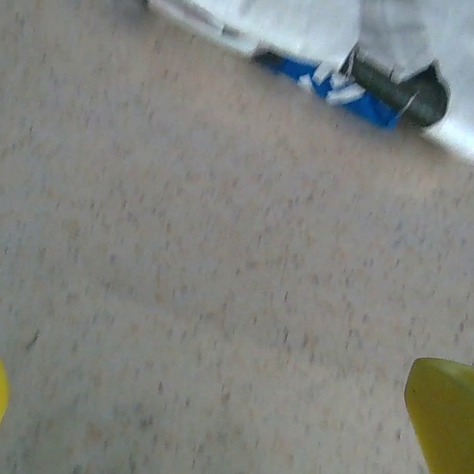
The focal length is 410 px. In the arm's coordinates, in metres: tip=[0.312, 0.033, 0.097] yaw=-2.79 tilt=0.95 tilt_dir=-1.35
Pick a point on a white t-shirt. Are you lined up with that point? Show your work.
White t-shirt: at (449, 33)
Where the gripper would land if lowered vertically: (168, 403)
Error right in the image ~ 0.152 m
Error up in the image ~ 0.201 m
Image right, in the arm's axes = (cos(yaw), sin(yaw)) = (cos(-2.79), sin(-2.79)) = (-0.939, -0.344)
Image up, in the arm's axes = (-sin(yaw), cos(yaw)) = (0.344, -0.939)
Move = error right * image right + error up * image up = 0.152 * (-0.939, -0.344) + 0.201 * (0.344, -0.939) = (-0.074, -0.241) m
Target = tip + move = (0.312, 0.033) + (-0.074, -0.241) = (0.238, -0.208) m
Distance to move = sqrt((-0.074)**2 + (-0.241)**2) = 0.252 m
Lined up (within 0.02 m)? 0.252 >= 0.02, so no
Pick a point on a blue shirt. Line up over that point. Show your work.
Blue shirt: at (356, 94)
Where the gripper would land if lowered vertically: (168, 403)
Error right in the image ~ 0.105 m
Error up in the image ~ 0.175 m
Image right, in the arm's axes = (cos(yaw), sin(yaw)) = (cos(-2.79), sin(-2.79)) = (-0.939, -0.344)
Image up, in the arm's axes = (-sin(yaw), cos(yaw)) = (0.344, -0.939)
Move = error right * image right + error up * image up = 0.105 * (-0.939, -0.344) + 0.175 * (0.344, -0.939) = (-0.038, -0.200) m
Target = tip + move = (0.312, 0.033) + (-0.038, -0.200) = (0.274, -0.167) m
Distance to move = sqrt((-0.038)**2 + (-0.200)**2) = 0.204 m
Lined up already (within 0.02 m)? 0.204 >= 0.02, so no
